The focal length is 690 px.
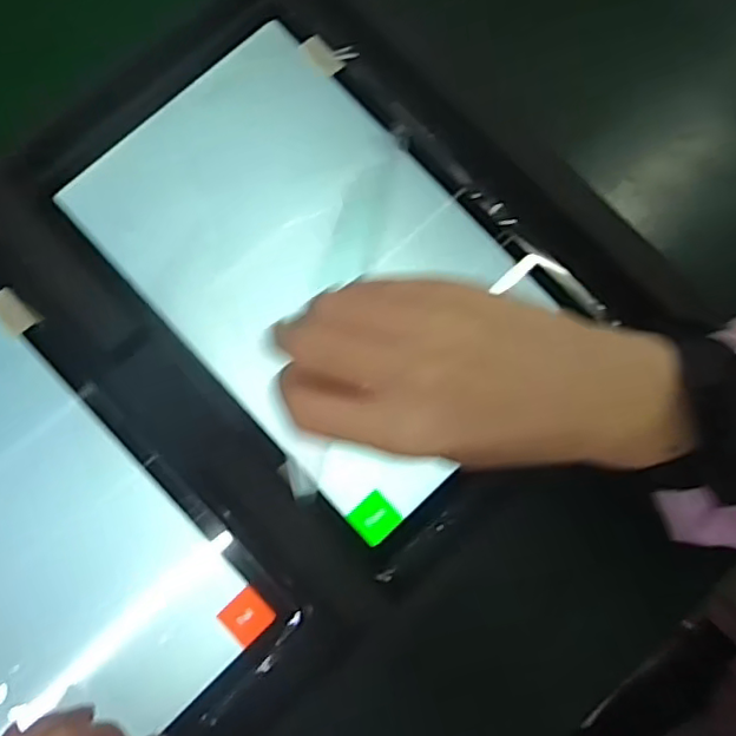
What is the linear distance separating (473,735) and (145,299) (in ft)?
0.945

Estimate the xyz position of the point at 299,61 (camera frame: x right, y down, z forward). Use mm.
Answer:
(-36, -159, 360)

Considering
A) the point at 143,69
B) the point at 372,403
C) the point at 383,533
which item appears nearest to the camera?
the point at 372,403

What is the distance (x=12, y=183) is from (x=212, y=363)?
135 mm

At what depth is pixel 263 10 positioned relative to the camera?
365 mm

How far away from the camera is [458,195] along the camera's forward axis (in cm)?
36.0

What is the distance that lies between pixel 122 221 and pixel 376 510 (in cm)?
19.1

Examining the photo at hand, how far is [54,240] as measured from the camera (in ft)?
1.107

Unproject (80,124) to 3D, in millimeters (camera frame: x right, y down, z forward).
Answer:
(-148, -125, 353)

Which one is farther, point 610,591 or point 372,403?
point 610,591

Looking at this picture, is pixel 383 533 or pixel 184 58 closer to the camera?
pixel 383 533

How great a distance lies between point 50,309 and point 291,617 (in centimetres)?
18.5

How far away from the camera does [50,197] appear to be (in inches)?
13.50

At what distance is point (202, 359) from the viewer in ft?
1.100

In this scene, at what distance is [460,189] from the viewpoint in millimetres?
361

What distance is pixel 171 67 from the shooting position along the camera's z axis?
362 millimetres

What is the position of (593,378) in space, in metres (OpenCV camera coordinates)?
(0.070, 0.003, 0.215)

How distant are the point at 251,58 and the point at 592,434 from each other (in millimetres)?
262

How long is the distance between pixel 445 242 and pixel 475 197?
1.33 inches

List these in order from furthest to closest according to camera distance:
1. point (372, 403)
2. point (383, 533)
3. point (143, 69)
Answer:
1. point (143, 69)
2. point (383, 533)
3. point (372, 403)

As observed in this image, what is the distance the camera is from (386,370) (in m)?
0.209

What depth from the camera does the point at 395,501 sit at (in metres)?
0.330

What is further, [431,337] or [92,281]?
[92,281]
